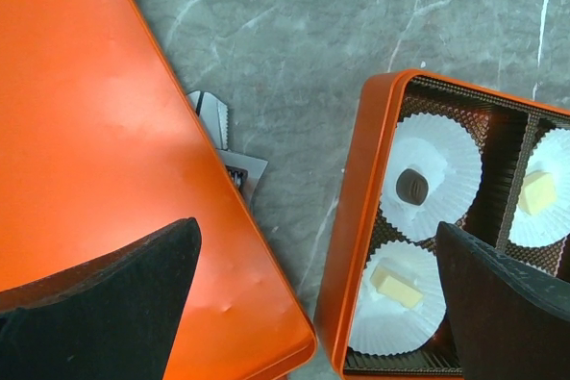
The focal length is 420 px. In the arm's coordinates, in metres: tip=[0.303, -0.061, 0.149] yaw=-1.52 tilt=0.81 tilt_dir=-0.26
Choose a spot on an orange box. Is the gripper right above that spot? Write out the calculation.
Orange box: pixel (505, 120)
Where the gripper would land: (261, 182)
Error right in the picture: about 0.168 m
Error up in the picture: about 0.044 m
Picture right, in the arm's axes = (cos(yaw), sin(yaw)) = (cos(-1.52), sin(-1.52)) = (0.051, -0.999)
Picture up, in the arm's axes = (-sin(yaw), cos(yaw)) = (0.999, 0.051)
Move = error right * picture right + error up * picture up = 0.168 * (0.051, -0.999) + 0.044 * (0.999, 0.051) = (0.053, -0.166) m
Target = tip + move = (0.303, -0.061) + (0.053, -0.166) = (0.356, -0.227) m
Distance to move = sqrt(0.053^2 + (-0.166)^2) = 0.174 m
Lined up (within 0.02 m)? 0.174 >= 0.02, so no
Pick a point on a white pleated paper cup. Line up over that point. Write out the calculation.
White pleated paper cup: pixel (391, 328)
Where the gripper would land: (261, 182)
Error right in the picture: about 0.091 m
Error up in the picture: about -0.108 m
Picture right, in the arm's axes = (cos(yaw), sin(yaw)) = (cos(-1.52), sin(-1.52)) = (0.051, -0.999)
Picture up, in the arm's axes = (-sin(yaw), cos(yaw)) = (0.999, 0.051)
Move = error right * picture right + error up * picture up = 0.091 * (0.051, -0.999) + (-0.108) * (0.999, 0.051) = (-0.103, -0.096) m
Target = tip + move = (0.303, -0.061) + (-0.103, -0.096) = (0.200, -0.157) m
Distance to move = sqrt((-0.103)^2 + (-0.096)^2) = 0.141 m
Lined up before moving (within 0.02 m)? 0.141 >= 0.02, so no
